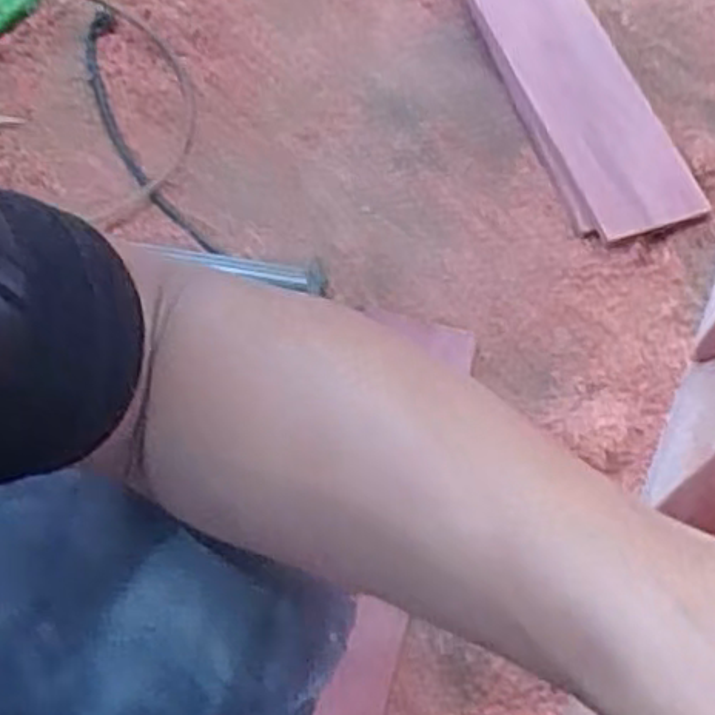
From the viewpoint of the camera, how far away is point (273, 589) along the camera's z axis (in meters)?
0.353

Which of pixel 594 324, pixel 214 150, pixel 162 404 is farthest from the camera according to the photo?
pixel 214 150

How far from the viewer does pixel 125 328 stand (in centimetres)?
30.3

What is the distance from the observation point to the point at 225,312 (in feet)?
1.027

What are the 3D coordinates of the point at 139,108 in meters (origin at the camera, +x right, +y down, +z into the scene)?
(-0.197, -0.225, 0.915)

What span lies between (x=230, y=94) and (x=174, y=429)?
66.4 centimetres

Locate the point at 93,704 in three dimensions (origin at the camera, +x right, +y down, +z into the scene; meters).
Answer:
(-0.094, 0.124, 0.351)

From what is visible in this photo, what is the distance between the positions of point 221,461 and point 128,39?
0.726 metres

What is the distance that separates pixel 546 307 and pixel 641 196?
13.4 centimetres

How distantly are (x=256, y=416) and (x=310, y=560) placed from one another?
51 millimetres

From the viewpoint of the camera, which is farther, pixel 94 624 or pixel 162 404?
pixel 94 624

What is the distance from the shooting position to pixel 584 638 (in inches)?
8.86

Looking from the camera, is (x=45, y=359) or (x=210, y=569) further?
(x=210, y=569)

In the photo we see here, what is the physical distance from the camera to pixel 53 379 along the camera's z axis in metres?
0.283

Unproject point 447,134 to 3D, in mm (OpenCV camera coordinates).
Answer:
(80, -196, 893)

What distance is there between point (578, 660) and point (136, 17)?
855 millimetres

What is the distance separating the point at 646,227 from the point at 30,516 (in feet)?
1.995

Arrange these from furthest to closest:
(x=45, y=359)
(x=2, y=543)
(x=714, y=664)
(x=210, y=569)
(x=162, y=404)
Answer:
1. (x=2, y=543)
2. (x=210, y=569)
3. (x=162, y=404)
4. (x=45, y=359)
5. (x=714, y=664)

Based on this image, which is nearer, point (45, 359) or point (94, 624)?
point (45, 359)

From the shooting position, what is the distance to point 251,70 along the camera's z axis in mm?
933

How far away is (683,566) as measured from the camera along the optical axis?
9.13 inches

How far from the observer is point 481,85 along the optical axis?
920 millimetres

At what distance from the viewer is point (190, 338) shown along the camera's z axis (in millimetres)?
310
